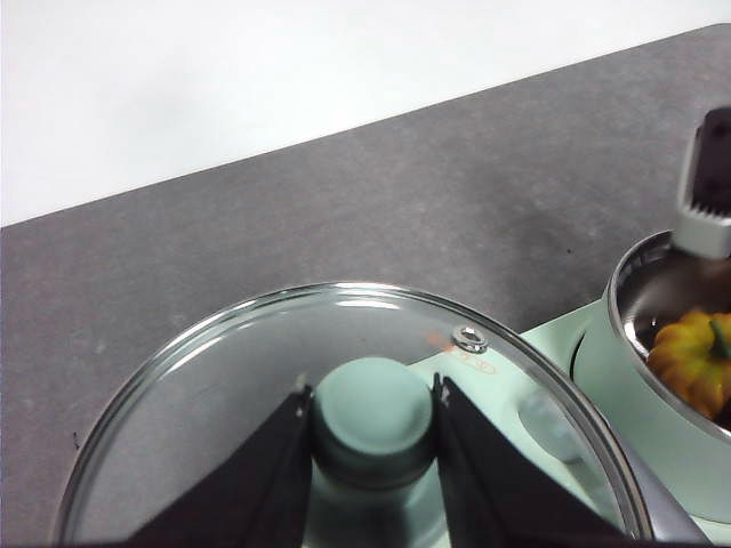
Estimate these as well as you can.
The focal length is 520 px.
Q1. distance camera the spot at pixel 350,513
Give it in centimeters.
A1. 11.9

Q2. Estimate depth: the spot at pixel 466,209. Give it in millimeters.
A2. 554

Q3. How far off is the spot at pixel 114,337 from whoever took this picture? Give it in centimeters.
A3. 44.8

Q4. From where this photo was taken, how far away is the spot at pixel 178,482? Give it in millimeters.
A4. 150

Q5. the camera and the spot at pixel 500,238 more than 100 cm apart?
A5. no

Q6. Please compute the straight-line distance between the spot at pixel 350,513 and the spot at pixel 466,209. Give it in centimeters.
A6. 46.4

